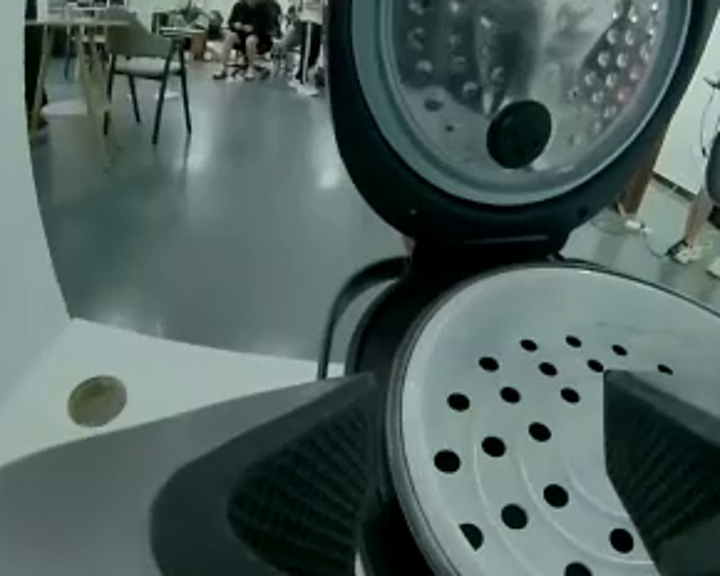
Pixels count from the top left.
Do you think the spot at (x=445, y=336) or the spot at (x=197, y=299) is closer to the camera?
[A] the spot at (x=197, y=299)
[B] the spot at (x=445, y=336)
B
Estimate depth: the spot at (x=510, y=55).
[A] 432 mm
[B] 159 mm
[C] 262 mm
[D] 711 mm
B
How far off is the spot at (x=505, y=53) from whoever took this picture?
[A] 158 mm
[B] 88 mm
A
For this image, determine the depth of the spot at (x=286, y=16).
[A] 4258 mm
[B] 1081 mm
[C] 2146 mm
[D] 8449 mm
A
